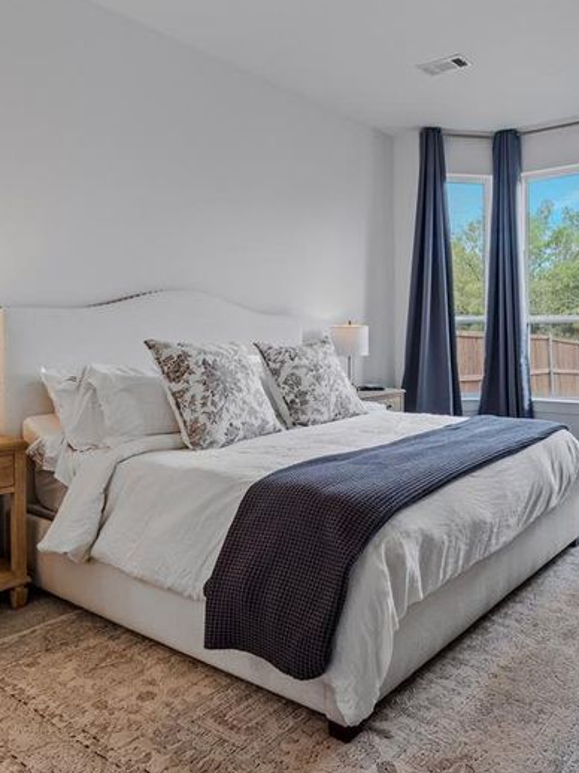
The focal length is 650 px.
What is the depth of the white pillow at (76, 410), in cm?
274.6
